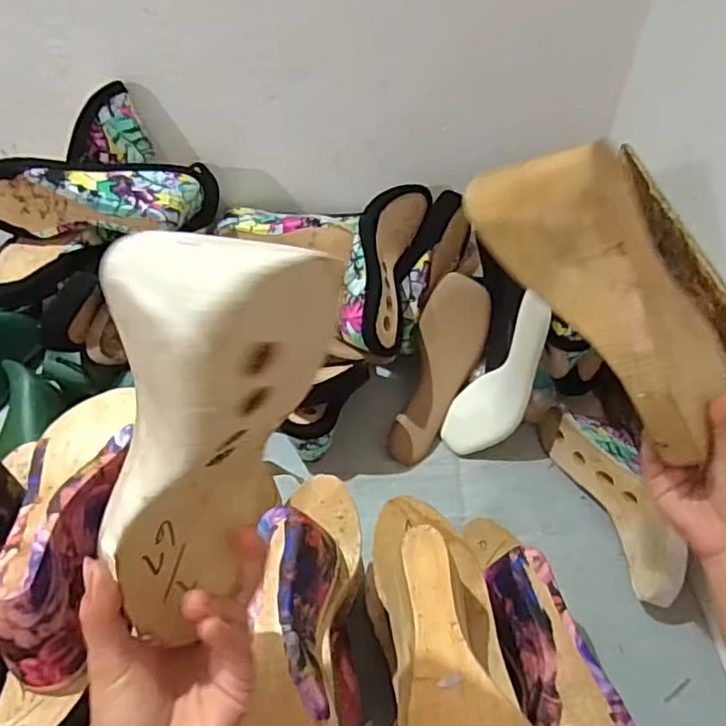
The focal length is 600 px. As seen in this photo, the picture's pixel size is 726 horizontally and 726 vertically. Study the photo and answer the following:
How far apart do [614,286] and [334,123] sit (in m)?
0.551

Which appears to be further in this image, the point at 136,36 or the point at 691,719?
the point at 136,36

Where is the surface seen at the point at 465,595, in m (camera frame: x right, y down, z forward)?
(0.082, 0.186, 0.481)

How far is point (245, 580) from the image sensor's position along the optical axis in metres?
0.327

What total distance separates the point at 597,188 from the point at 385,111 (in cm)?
52.0

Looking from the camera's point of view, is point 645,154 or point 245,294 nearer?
point 245,294

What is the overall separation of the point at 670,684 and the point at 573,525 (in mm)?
165

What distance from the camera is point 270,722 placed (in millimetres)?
348

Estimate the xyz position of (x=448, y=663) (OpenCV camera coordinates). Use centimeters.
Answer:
(5.2, 18.2, 36.5)

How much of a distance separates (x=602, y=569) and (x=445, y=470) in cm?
19.5

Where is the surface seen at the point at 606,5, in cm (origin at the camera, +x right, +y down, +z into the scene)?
(28.3, -41.6, 70.0)

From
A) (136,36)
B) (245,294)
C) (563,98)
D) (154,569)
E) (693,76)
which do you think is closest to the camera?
(245,294)

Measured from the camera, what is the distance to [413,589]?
1.317 ft

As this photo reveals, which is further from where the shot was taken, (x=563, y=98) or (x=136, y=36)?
(x=563, y=98)

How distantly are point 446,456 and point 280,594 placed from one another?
365 mm

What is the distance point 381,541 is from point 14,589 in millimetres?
274

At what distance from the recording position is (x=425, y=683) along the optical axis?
1.177ft

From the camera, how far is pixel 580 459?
2.239 feet

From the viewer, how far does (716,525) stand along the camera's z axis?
37.8cm

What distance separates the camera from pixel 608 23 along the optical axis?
2.320 ft

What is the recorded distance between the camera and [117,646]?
27.5cm

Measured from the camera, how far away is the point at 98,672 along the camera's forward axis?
27.3cm

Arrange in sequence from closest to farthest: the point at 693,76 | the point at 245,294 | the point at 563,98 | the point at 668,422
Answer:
the point at 245,294 → the point at 668,422 → the point at 693,76 → the point at 563,98
